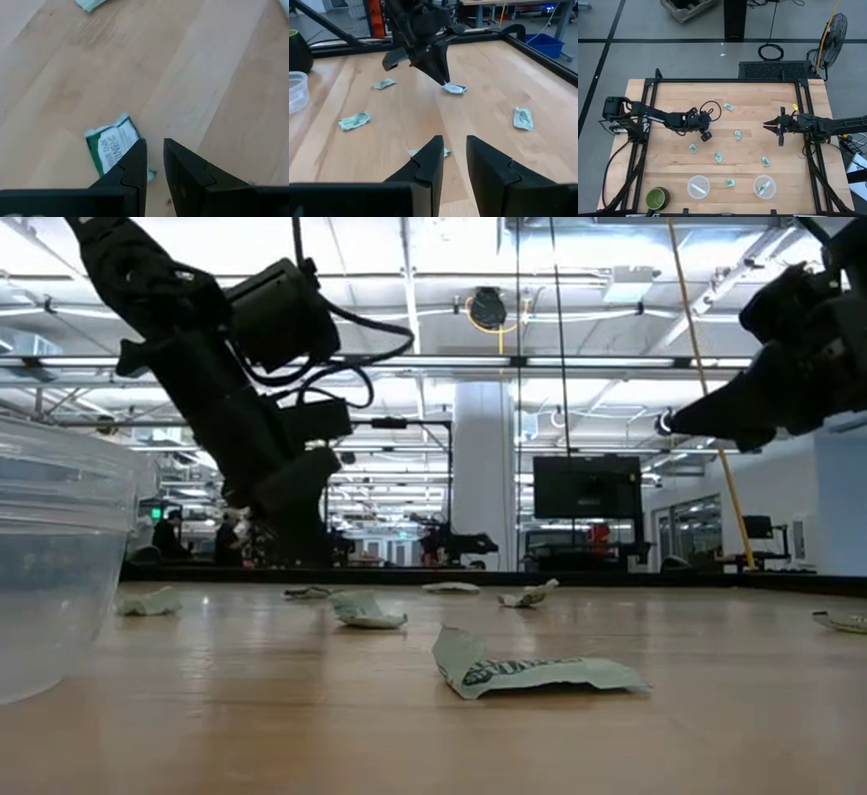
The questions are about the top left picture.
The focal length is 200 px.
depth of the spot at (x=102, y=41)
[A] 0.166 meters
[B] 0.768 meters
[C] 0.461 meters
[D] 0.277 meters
[A]
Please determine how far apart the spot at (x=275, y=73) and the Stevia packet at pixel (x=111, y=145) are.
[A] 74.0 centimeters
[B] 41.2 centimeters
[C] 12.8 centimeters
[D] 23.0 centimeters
[C]
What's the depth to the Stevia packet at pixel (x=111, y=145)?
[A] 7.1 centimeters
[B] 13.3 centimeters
[B]
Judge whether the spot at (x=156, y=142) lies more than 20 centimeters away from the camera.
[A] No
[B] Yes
[A]
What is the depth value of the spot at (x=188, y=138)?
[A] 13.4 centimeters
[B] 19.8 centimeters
[A]
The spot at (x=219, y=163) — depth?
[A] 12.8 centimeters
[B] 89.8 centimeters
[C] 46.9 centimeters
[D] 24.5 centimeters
[A]
